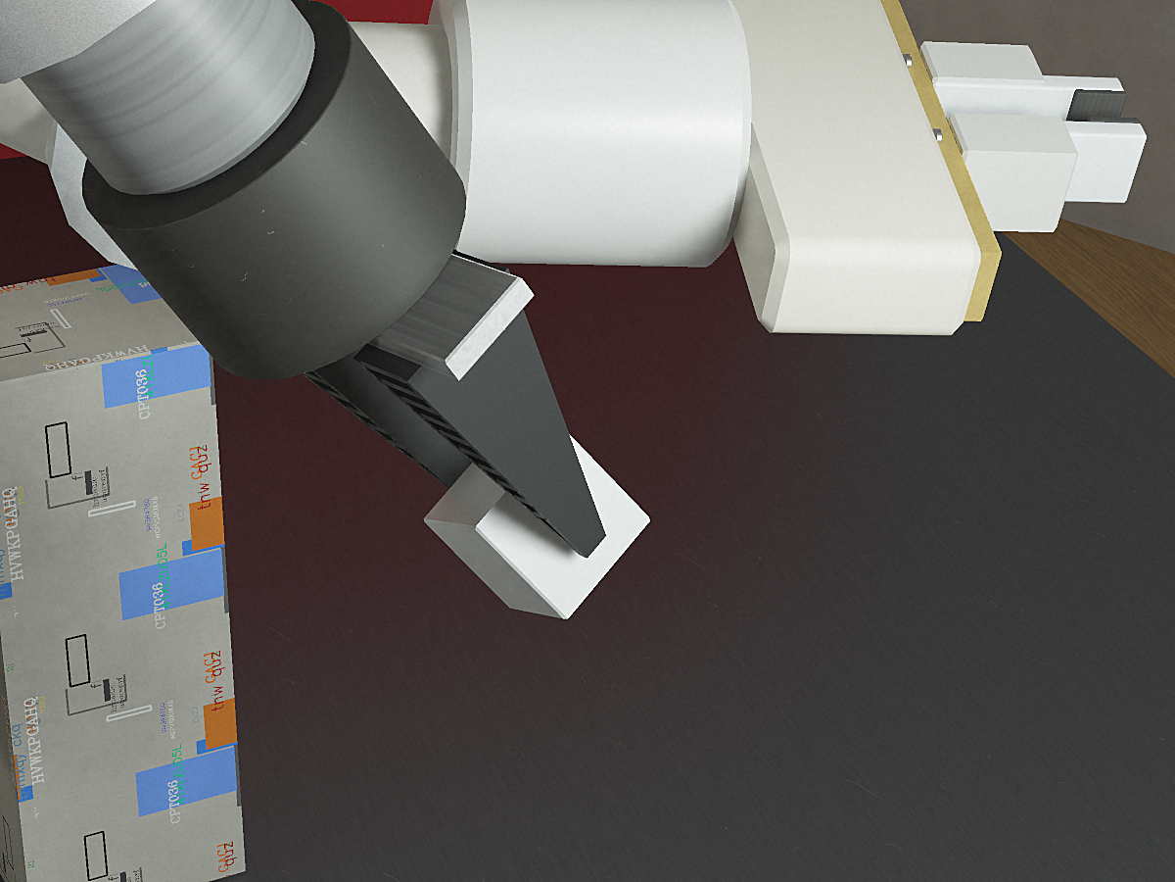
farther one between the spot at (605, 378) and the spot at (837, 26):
The spot at (605, 378)
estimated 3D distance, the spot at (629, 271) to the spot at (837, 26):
0.61 meters
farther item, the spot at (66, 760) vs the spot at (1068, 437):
The spot at (1068, 437)
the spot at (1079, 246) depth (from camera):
3.28 meters
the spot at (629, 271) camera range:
1.38 meters
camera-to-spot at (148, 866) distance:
0.94 meters
